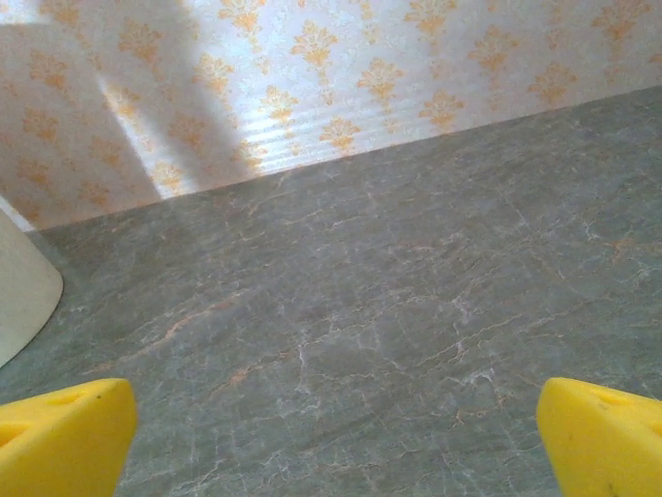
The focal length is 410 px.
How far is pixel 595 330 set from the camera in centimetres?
30.5

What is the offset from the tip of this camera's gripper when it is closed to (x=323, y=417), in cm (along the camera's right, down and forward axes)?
(-1.0, 9.9, 22.1)

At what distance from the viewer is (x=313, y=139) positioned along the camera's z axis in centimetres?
58.8

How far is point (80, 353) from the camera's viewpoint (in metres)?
0.445

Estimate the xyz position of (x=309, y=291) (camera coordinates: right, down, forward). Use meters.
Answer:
(-0.026, 0.048, 0.417)

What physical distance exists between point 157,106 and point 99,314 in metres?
0.292

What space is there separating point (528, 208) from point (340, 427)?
0.287m

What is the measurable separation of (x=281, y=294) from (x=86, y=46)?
41.5 centimetres

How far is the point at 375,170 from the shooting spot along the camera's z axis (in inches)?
21.63

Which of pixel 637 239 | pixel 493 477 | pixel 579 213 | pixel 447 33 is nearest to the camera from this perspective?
pixel 493 477

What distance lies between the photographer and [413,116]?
0.558 meters

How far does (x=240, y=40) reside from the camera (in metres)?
0.503

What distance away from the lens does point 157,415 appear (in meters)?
0.358

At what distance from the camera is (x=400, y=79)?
0.526 m

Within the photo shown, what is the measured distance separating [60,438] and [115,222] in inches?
26.10

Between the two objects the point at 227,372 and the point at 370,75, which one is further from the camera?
the point at 370,75

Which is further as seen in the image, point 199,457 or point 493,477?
point 199,457

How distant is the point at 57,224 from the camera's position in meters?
0.705

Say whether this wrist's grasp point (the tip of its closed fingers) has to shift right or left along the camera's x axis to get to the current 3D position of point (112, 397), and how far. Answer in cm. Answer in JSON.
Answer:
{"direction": "left", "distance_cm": 4.8}

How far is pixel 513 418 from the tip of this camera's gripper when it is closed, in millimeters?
236

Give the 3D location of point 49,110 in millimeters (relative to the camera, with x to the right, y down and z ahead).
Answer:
(-412, -194, 576)

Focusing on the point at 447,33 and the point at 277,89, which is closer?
the point at 447,33

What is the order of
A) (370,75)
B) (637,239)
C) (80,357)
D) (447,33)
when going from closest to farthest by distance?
(637,239) < (80,357) < (447,33) < (370,75)

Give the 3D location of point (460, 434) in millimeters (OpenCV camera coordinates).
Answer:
(87, 131, 278)

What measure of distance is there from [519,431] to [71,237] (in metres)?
0.688

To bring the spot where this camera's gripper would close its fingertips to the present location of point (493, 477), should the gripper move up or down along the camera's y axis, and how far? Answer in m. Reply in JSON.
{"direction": "down", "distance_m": 0.112}

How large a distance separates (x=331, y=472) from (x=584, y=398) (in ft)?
0.814
